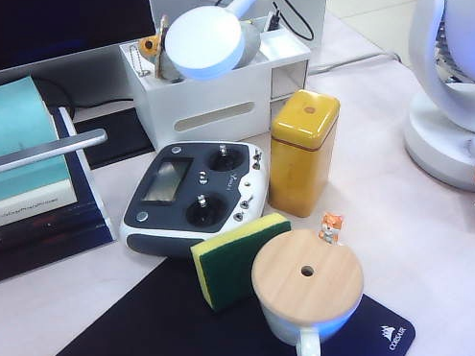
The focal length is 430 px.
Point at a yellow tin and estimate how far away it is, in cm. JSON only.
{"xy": [302, 151], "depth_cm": 48.3}
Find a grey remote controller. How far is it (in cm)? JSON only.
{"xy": [195, 196], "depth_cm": 50.7}
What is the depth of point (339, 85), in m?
0.773
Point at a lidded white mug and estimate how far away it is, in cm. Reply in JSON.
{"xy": [307, 287], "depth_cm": 39.4}
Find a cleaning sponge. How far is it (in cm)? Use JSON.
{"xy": [236, 259], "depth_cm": 44.3}
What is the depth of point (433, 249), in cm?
53.5
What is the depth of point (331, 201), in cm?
58.3
